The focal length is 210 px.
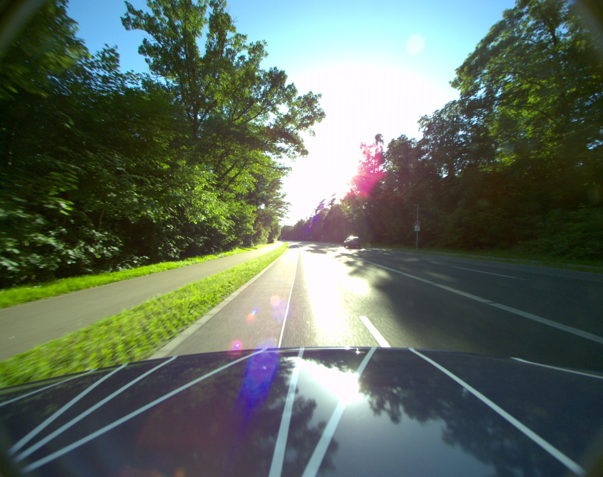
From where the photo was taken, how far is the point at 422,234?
89.3ft

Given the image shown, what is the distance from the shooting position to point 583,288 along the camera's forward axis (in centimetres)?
597

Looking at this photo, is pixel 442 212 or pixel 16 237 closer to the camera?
pixel 16 237

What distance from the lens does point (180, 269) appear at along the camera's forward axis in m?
12.2

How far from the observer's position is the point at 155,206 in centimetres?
934

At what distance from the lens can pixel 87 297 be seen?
6.43 m

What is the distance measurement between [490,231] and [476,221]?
1.27 m

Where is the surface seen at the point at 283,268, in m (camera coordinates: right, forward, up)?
(-1.14, 12.27, -1.61)

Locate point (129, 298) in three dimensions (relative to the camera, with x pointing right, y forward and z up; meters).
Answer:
(-5.12, 6.25, -1.70)

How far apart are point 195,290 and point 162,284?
230cm

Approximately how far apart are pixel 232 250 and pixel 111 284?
16.9m

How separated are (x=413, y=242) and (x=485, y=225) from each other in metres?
12.0

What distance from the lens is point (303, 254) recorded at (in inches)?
854

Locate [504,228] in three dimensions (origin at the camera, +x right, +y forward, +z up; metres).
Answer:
(17.51, 18.42, 1.10)

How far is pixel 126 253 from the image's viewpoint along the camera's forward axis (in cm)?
1089

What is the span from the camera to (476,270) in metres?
9.30

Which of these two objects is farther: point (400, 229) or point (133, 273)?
point (400, 229)

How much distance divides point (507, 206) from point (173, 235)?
3102 cm

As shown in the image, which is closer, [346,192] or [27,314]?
[27,314]

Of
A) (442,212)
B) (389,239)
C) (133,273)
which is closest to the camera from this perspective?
(133,273)

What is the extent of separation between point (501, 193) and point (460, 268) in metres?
21.6

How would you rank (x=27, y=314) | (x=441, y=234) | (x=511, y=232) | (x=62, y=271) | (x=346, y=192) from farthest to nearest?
(x=346, y=192) > (x=441, y=234) > (x=511, y=232) > (x=62, y=271) > (x=27, y=314)

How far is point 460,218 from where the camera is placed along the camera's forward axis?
64.5ft
